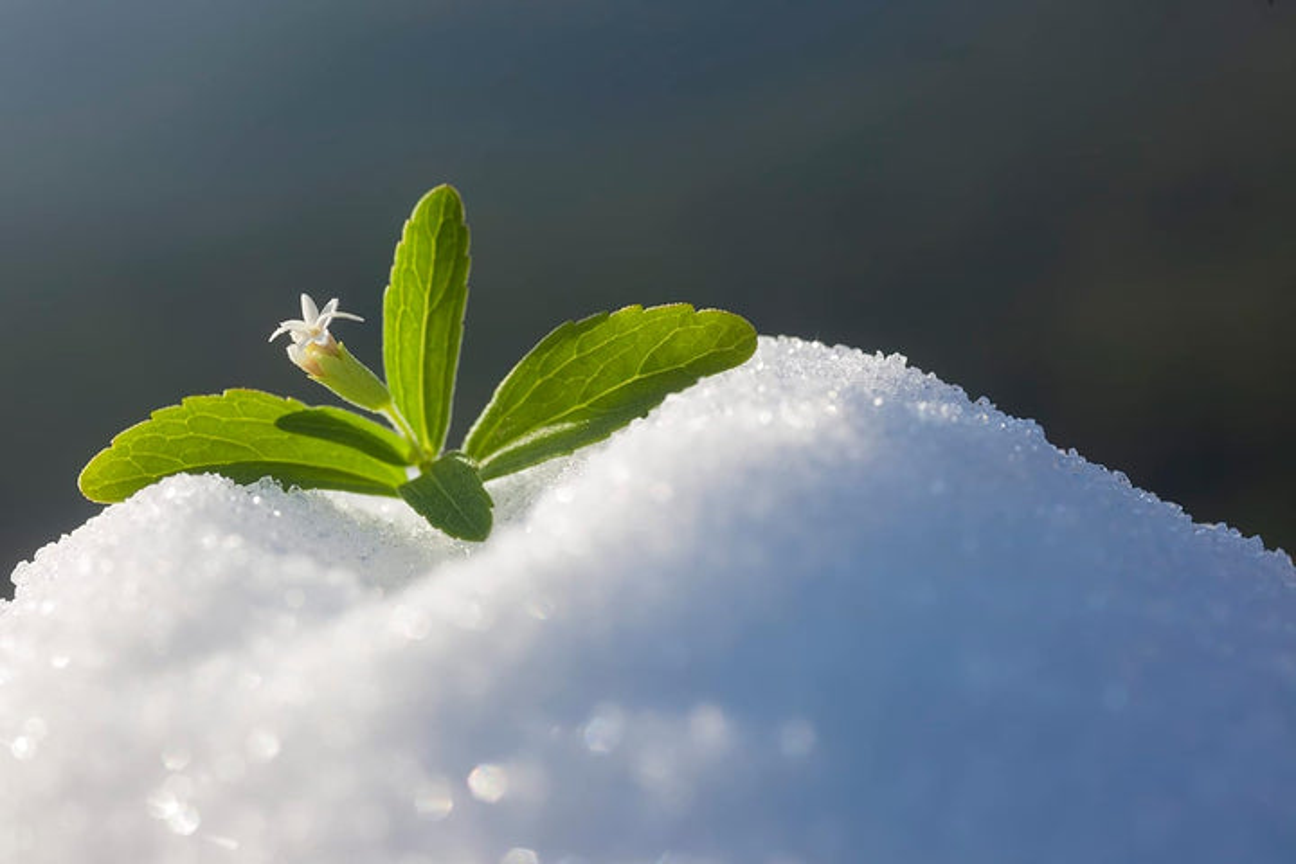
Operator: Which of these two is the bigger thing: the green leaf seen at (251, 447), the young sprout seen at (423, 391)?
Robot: the young sprout
